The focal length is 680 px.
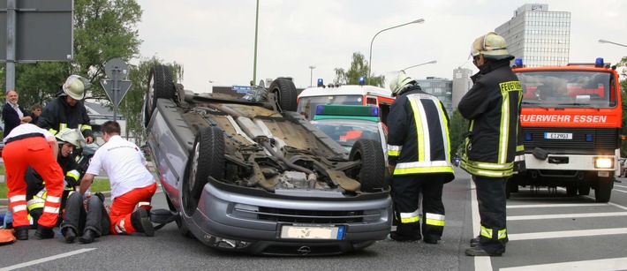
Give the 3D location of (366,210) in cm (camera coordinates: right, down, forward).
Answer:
(46, 64, 578)

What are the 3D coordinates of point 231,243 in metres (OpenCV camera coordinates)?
(-0.67, 0.88, 5.52)

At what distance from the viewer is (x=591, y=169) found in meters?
11.6

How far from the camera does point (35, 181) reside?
6992mm

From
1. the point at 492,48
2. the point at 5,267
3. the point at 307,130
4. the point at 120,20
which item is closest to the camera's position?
the point at 5,267

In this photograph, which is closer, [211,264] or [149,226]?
[211,264]

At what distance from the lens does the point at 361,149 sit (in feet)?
20.3

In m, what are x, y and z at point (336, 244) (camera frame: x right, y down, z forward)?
(0.20, 0.92, 5.70)

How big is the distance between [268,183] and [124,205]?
189cm

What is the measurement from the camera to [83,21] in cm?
4912

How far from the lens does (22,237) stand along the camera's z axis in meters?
6.54

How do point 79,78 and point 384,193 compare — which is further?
point 79,78

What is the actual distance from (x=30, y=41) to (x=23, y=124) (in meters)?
3.40

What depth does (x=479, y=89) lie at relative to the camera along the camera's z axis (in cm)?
613

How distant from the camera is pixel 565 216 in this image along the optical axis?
9602 mm

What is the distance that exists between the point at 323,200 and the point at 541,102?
774 centimetres

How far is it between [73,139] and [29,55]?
109 inches

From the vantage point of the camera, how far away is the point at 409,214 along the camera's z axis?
22.0 ft

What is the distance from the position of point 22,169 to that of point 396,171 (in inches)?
147

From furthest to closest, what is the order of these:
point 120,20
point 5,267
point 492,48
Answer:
point 120,20 → point 492,48 → point 5,267

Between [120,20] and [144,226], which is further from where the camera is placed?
[120,20]

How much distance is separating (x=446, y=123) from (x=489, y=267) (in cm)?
182

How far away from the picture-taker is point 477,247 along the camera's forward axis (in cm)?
606
